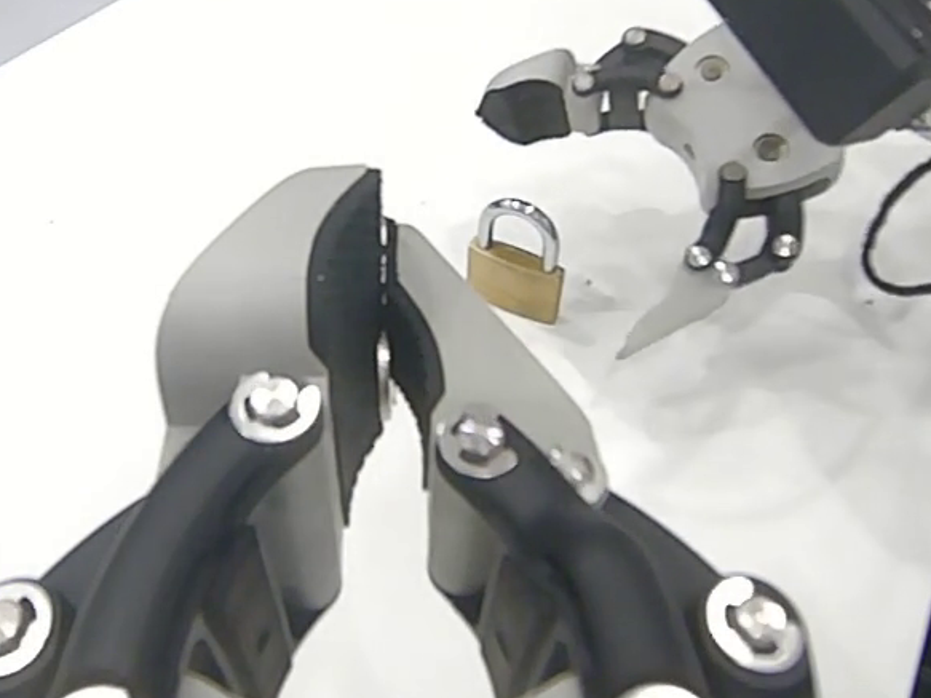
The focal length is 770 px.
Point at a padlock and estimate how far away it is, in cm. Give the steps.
Location: (521, 281)
Endpoints: (472, 243), (562, 270)
Size in pixels = sqrt((562 - 472)^2 + (270 - 243)^2) = 94 px
Physical size ≈ 4.2 cm
Distance = focal length * physical size / size in pixels = 770 * 4.2 / 94 = 34.4 cm
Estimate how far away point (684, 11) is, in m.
0.549
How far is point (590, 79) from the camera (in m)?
0.329
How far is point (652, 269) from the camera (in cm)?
37.6
